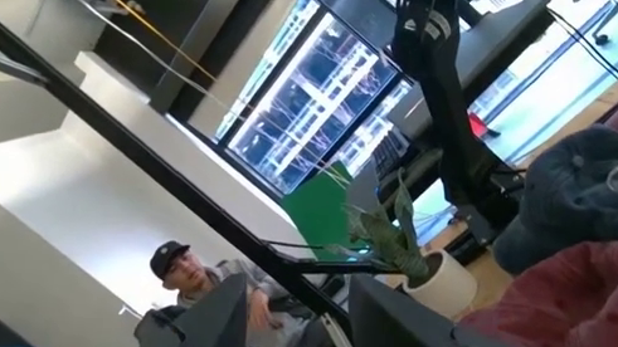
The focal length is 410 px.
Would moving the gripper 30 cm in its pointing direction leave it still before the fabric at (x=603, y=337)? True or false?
false
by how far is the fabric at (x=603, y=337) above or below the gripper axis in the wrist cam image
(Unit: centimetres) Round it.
17 cm down
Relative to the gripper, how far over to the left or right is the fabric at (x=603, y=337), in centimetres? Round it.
29 cm right
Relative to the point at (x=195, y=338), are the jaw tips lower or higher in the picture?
higher
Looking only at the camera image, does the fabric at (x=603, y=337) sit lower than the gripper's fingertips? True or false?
true
